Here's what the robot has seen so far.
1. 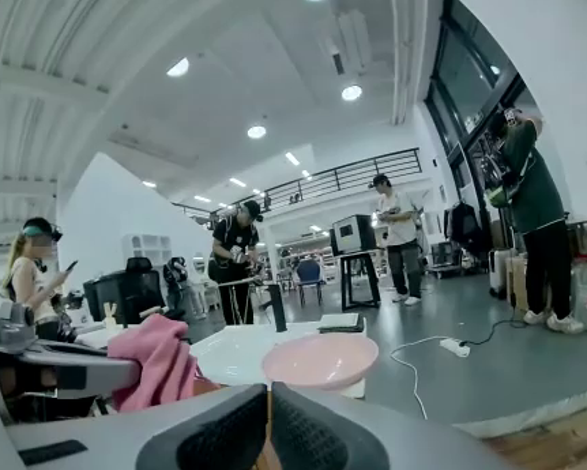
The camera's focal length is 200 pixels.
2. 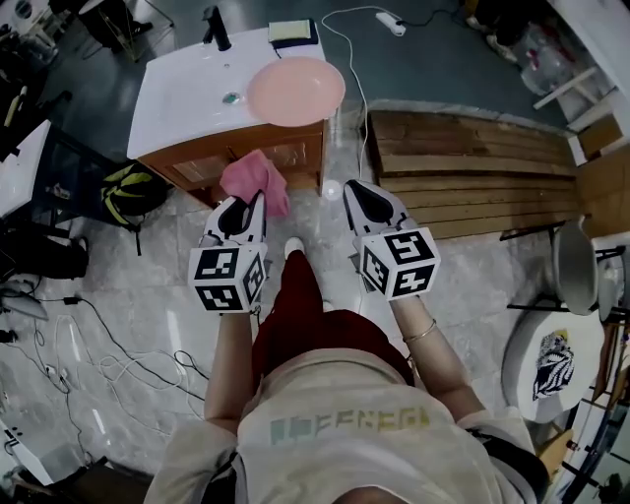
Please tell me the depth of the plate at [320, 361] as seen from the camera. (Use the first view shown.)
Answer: 1.4 ft
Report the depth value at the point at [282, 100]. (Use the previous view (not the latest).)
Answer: 16.3 ft
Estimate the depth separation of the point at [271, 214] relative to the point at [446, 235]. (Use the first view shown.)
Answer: 7.4 ft
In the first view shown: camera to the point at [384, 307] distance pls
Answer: 8.1 ft
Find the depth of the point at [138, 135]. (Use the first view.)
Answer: 14.0 ft
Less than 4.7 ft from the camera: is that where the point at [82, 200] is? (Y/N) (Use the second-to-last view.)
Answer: N
